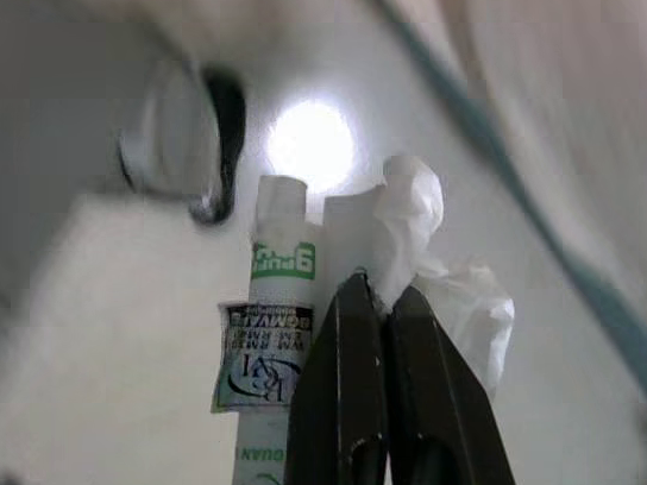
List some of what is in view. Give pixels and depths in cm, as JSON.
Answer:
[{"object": "crumpled white tissue", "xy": [437, 268], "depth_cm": 11.5}]

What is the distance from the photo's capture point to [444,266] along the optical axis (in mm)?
117

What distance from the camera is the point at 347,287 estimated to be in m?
0.098

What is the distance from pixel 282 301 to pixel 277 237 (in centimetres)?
1.6

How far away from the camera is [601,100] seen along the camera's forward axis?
0.284 metres

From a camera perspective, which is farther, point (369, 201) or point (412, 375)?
point (369, 201)

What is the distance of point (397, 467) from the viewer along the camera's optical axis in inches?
2.93

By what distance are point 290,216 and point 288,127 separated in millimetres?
449

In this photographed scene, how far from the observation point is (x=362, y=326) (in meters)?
0.083

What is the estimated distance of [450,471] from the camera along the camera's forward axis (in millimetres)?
67

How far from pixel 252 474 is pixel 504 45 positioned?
0.327m

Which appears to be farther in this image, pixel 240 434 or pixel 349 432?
pixel 240 434

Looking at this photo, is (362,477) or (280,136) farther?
(280,136)

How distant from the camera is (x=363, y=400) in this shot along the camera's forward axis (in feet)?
0.228

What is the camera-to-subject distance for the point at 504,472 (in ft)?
0.217

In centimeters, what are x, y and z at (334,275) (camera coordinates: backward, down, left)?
(-11.1, 0.7, -0.3)

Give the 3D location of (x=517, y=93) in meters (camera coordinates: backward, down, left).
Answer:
(-0.351, -0.111, -0.145)

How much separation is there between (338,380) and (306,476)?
0.014 m
